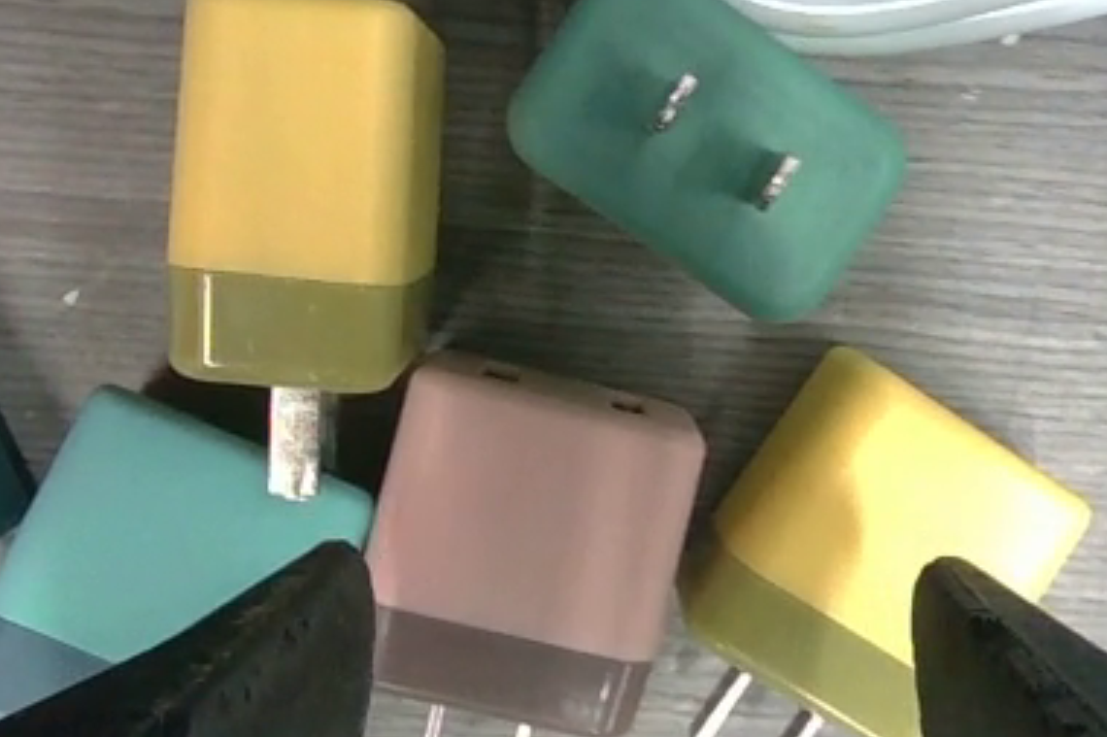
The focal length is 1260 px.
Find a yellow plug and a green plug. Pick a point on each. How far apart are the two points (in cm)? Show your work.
Yellow plug: pixel (310, 68), depth ≈ 13.7 cm
Green plug: pixel (680, 120), depth ≈ 13.4 cm
Gap across the image ≈ 4.1 cm
Depth gap = 13.7 − 13.4 = 0.3 cm
Straight-line distance = √(gap across the image² + depth gap²) = √(4.1² + 0.3²) = 4.1 cm
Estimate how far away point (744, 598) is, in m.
0.167
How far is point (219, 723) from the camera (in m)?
0.098
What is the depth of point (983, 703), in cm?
11.4
